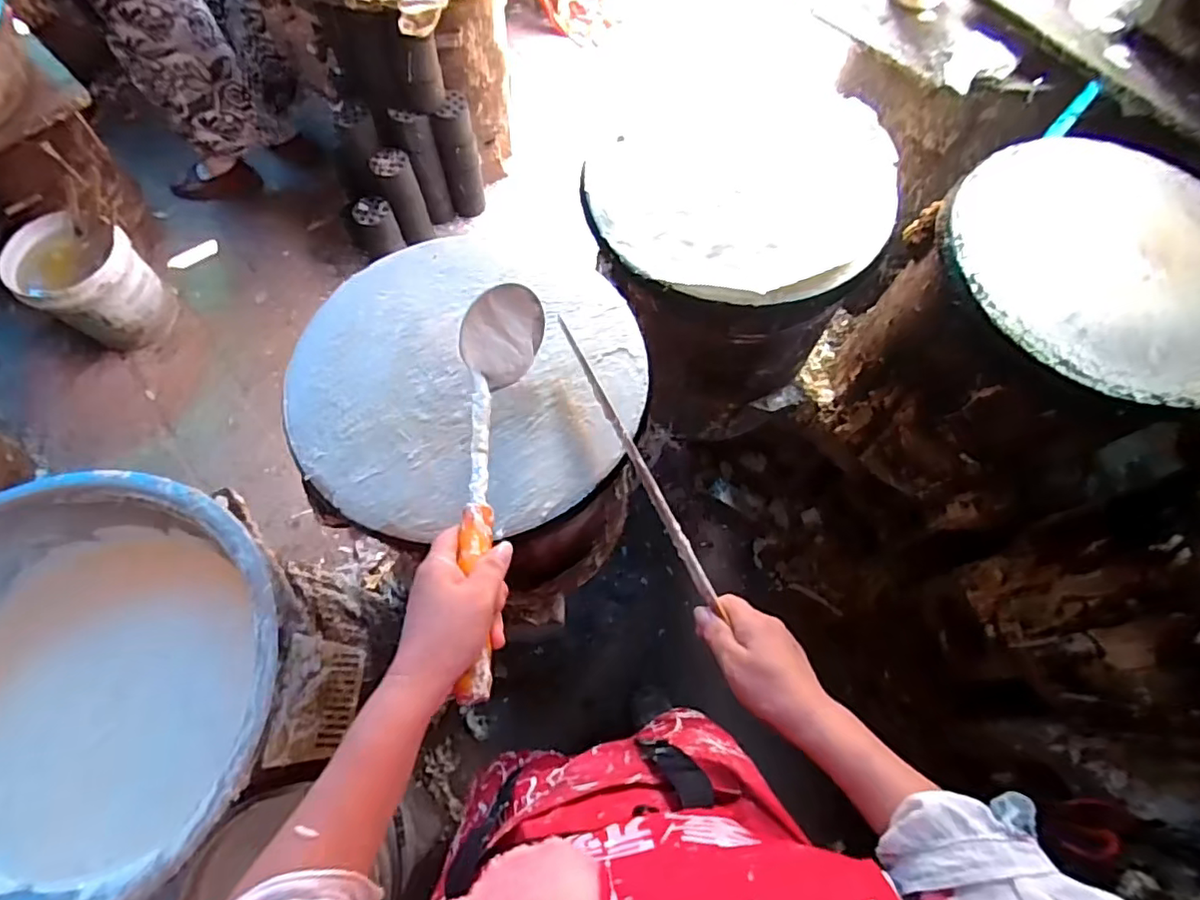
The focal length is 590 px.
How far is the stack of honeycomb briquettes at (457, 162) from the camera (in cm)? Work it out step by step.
Edge pixels: (446, 93), (475, 217)
Physical span: about 34.5 cm
Apparent span = sqrt((475 - 446)^2 + (217 - 93)^2) = 127 px
Distance from the camera = focal length * physical span / apparent span = 590 * 34.5 / 127 = 160.3 cm
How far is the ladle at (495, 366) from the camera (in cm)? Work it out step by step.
Edge pixels: (516, 283), (455, 699)
Physical span: about 35.6 cm
Apparent span = sqrt((516 - 455)^2 + (699 - 283)^2) = 420 px
Distance from the camera = focal length * physical span / apparent span = 590 * 35.6 / 420 = 50.0 cm
